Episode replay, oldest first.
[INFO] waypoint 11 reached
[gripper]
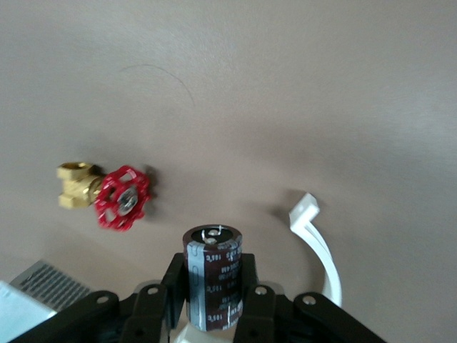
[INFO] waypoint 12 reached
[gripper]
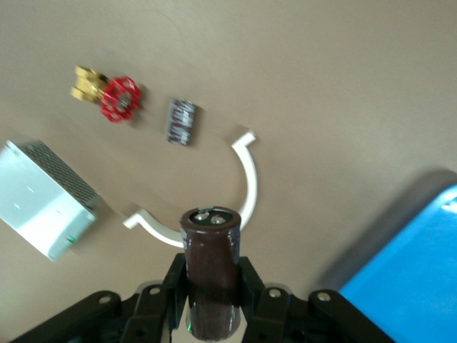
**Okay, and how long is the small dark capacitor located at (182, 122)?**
Approx. 4.9 centimeters

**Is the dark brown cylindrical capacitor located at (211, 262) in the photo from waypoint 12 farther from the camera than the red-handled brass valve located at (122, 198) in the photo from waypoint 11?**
No

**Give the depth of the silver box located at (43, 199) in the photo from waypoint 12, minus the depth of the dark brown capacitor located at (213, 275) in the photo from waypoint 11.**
20.6 centimeters

